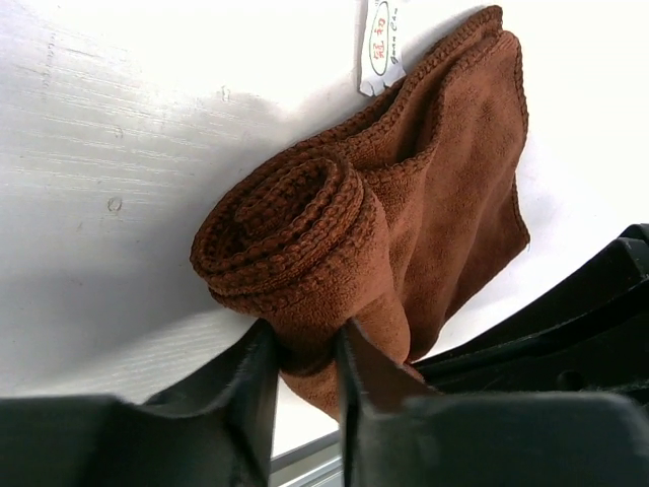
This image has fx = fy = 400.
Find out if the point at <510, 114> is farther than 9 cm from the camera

yes

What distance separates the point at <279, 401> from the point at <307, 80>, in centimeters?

Around 10.3 cm, point to point.

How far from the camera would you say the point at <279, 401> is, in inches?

4.2 in, roughly.

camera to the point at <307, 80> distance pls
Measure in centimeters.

Somewhere near 13.4 cm.

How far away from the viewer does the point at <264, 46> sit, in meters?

The point at <264, 46> sits about 0.120 m away.

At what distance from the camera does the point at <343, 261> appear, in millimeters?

Roughly 112 mm from the viewpoint.

